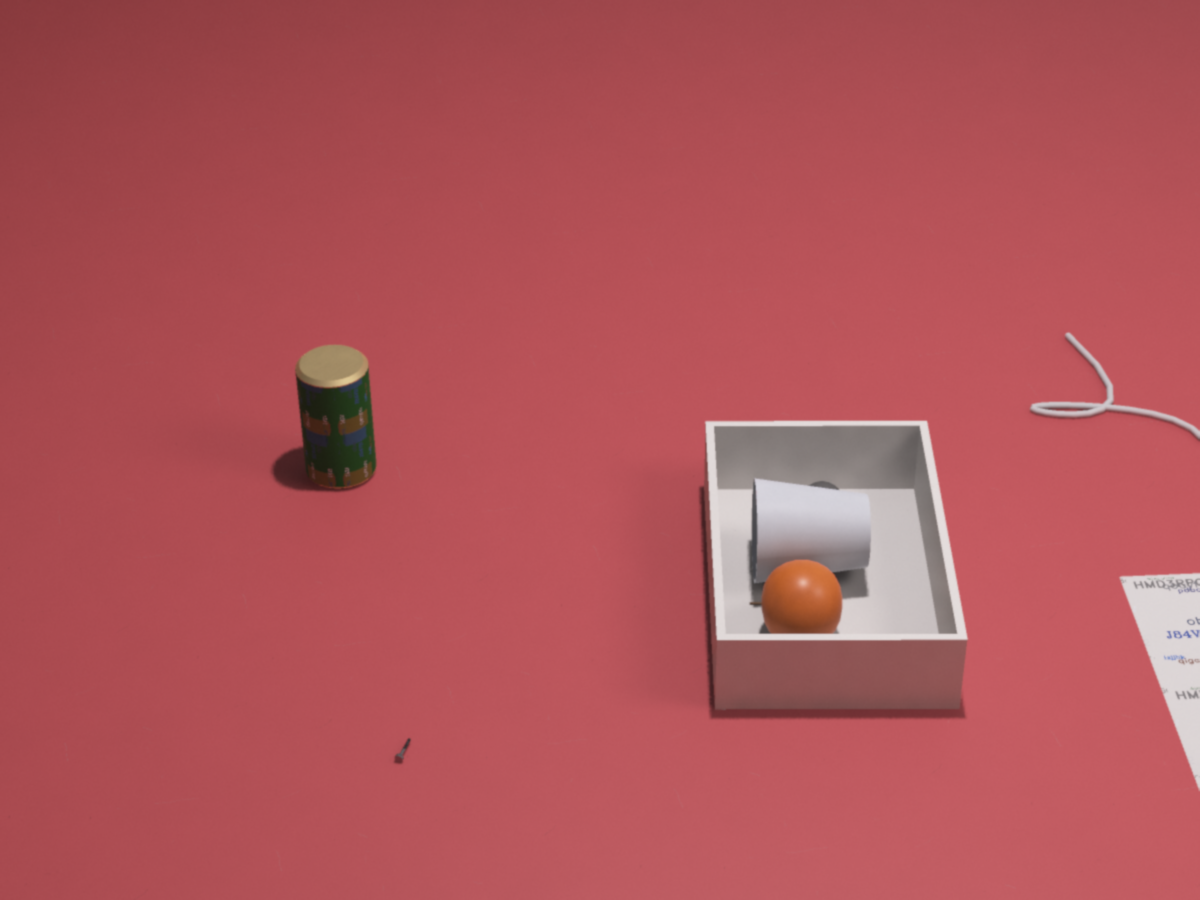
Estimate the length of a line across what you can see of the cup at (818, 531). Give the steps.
True span ≈ 10.2 cm
Edge pixels: (752, 531), (870, 531)
Span in pixels = 870 - 752 = 118 px
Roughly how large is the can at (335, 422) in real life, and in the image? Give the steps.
True span ≈ 13.4 cm
Edge pixels: (329, 345), (341, 488)
Span in pixels = √((341 - 329)² + (488 - 345)²) = 144 px
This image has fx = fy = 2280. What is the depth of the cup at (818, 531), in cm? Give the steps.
Distance = focal length · true span / span in pixels = 2280 · 10.2 / 118 = 197.1 cm
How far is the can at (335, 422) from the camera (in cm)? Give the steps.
Distance = focal length · true span / span in pixels = 2280 · 13.4 / 144 = 212.2 cm
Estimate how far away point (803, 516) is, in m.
1.941
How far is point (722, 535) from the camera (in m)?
2.047
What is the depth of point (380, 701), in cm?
187.9
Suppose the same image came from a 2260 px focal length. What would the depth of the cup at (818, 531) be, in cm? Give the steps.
Distance = focal length · true span / span in pixels = 2260 · 10.2 / 118 = 195.4 cm
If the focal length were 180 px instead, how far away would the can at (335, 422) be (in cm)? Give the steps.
Distance = focal length · true span / span in pixels = 180 · 13.4 / 144 = 16.8 cm
